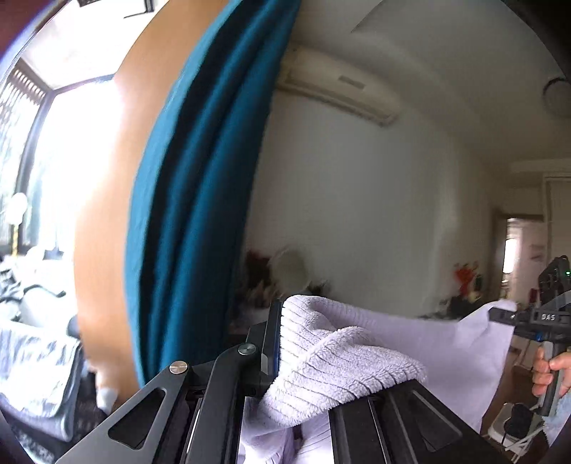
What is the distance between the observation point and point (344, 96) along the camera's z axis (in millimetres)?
955

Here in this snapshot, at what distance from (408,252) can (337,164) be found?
0.757 metres

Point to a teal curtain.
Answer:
(200, 186)

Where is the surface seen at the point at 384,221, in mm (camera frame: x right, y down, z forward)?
(585, -144, 1203)

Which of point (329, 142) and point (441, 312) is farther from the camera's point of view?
point (441, 312)

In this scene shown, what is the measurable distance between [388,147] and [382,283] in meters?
0.853

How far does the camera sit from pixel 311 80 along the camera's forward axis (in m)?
0.876

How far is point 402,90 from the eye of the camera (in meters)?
1.028

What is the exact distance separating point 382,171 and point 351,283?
2.241 feet

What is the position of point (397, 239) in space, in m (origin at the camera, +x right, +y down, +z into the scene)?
(0.702, -0.043, 1.252)

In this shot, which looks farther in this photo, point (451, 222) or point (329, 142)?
point (451, 222)

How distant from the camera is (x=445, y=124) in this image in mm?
1240

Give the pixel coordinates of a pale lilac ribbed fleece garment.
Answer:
[343,361]

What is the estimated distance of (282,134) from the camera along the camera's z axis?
94.7cm

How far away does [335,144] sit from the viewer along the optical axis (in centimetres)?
104.4

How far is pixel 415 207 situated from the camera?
1277mm

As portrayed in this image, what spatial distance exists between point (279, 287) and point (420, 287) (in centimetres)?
113.3

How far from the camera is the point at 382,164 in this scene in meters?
1.153
